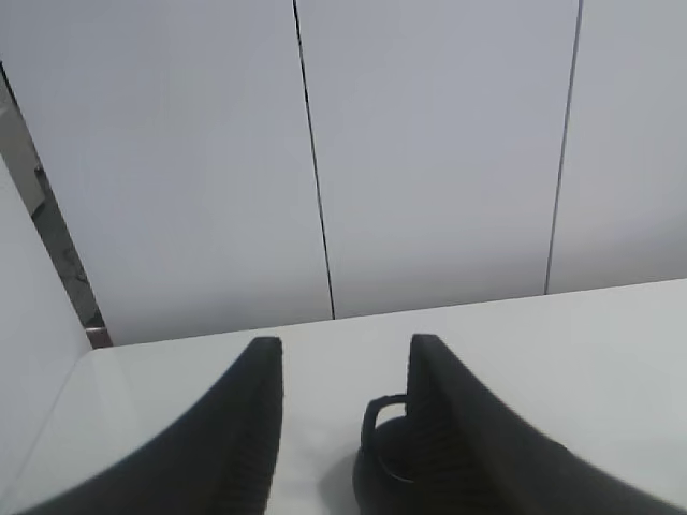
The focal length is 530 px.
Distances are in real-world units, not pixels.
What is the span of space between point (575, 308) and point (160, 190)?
0.55 meters

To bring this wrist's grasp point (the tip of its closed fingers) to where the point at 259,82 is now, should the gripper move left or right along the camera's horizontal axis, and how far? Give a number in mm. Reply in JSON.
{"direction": "left", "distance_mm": 93}

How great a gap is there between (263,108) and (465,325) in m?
0.37

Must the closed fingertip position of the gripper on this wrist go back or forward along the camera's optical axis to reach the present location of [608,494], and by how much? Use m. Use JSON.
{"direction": "back", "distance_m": 0.059}

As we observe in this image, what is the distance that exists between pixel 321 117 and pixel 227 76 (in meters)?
0.12

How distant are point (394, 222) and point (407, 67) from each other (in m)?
0.21

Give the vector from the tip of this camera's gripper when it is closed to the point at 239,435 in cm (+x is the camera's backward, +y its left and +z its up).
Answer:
(4.2, 1.5, 0.2)

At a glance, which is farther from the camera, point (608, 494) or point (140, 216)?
point (140, 216)

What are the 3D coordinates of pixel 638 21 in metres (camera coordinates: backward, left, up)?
(-0.601, -0.333, 0.239)

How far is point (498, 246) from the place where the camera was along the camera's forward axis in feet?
2.49

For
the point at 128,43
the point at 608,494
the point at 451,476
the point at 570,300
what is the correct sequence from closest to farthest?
the point at 608,494, the point at 451,476, the point at 128,43, the point at 570,300

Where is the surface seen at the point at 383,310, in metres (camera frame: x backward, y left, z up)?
(-0.804, -0.064, -0.116)

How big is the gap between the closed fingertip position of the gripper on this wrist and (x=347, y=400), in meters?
0.51

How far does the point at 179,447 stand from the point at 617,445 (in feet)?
1.83

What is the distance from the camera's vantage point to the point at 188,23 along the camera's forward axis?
0.56 metres

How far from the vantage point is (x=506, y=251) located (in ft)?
2.51

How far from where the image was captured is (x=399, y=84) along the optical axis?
615mm

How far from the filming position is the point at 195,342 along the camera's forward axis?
721 millimetres

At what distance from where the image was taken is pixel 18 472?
22.13 inches

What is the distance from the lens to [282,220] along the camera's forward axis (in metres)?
0.70

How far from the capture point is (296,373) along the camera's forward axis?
0.65 m

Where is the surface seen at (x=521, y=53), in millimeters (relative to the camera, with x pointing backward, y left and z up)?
(-609, -205, 207)

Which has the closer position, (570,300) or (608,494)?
(608,494)

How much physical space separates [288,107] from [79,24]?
0.749 feet

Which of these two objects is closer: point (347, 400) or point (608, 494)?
point (608, 494)

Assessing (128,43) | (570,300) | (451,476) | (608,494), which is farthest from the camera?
(570,300)

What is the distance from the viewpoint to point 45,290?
0.66 m
